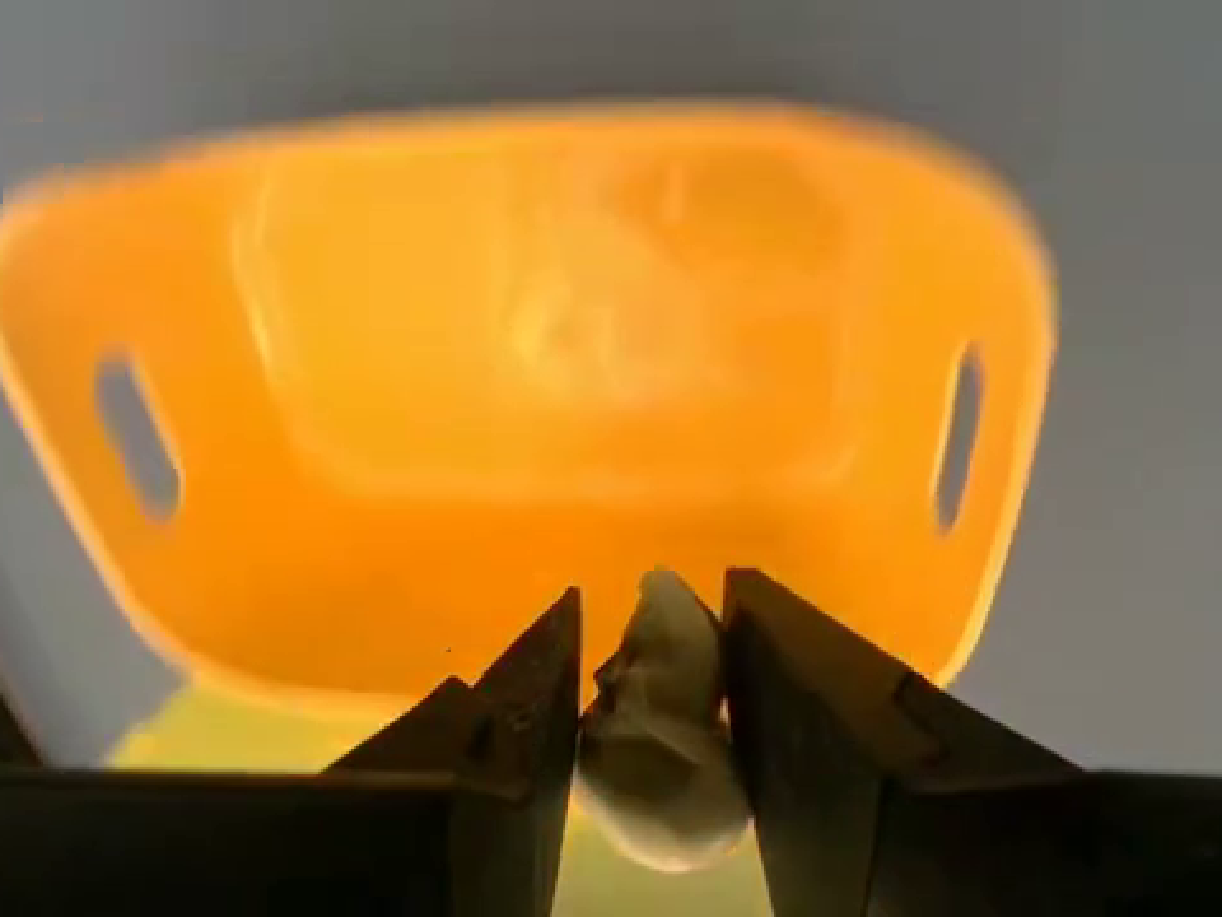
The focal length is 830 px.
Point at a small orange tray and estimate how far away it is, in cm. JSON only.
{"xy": [520, 383], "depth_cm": 18.5}
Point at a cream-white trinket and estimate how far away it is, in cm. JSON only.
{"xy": [655, 727], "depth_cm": 8.9}
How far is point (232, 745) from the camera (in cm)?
20.0
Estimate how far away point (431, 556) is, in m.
0.197
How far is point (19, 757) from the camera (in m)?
0.305
